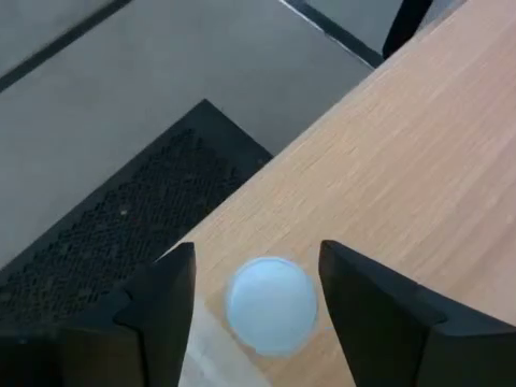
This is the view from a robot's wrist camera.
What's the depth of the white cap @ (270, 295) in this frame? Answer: About 98 millimetres.
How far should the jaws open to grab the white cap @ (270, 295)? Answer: 25 millimetres or so.
